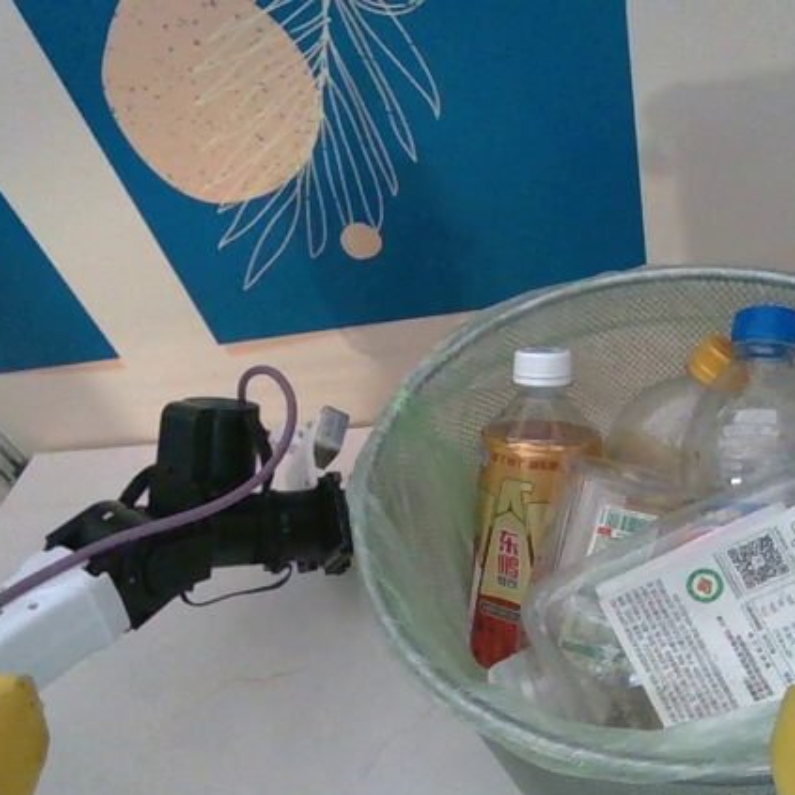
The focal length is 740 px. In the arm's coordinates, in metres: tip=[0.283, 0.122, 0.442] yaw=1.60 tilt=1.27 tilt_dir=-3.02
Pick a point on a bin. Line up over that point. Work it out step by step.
Bin: at (645, 329)
Spot straight below the gripper: below the picture
Error right in the picture ≈ 0.083 m
Error up in the picture ≈ 0.289 m
Picture right, in the arm's axes = (cos(yaw), sin(yaw)) = (cos(1.60), sin(1.60)) = (-0.029, 1.000)
Picture up, in the arm's axes = (-sin(yaw), cos(yaw)) = (-1.000, -0.029)
Move = error right × picture right + error up × picture up = 0.083 × (-0.029, 1.000) + 0.289 × (-1.000, -0.029) = (-0.291, 0.075) m
New position = tip + move = (0.283, 0.122) + (-0.291, 0.075) = (-0.008, 0.197) m
Distance to move = √((-0.291)² + 0.075²) = 0.301 m
Lined up to begin with (within 0.02 m)? 0.301 ≥ 0.02, so no
